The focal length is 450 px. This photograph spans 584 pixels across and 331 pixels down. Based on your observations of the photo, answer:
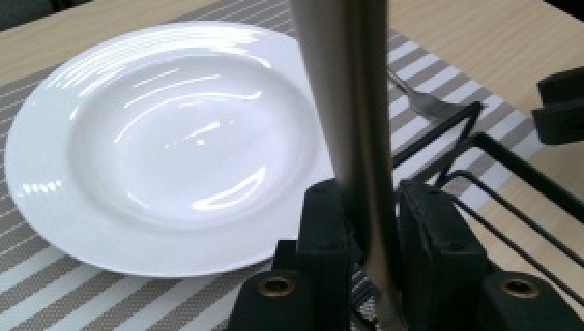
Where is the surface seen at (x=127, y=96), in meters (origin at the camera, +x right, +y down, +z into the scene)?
(-0.112, -0.047, 0.324)

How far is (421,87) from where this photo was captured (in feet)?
1.202

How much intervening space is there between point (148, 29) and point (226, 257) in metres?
0.199

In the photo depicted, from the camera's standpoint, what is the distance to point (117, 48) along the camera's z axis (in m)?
0.333

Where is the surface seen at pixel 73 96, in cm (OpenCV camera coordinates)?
(-13.9, -4.4, 30.5)

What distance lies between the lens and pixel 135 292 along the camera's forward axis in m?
0.251

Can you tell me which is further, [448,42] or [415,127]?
[448,42]

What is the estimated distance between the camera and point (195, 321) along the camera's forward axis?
0.241 m

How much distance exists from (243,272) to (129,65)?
170mm

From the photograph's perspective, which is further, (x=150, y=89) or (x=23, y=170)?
(x=150, y=89)

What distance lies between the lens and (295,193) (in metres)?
0.267

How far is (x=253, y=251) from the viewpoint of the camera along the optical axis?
23.0cm

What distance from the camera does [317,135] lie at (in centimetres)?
29.5

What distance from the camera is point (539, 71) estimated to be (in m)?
0.386

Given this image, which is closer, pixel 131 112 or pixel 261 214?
pixel 261 214

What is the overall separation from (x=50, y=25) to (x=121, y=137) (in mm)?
164

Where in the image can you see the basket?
(520,220)

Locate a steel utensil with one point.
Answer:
(342, 83)

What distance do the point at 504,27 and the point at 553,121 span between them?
0.683 ft
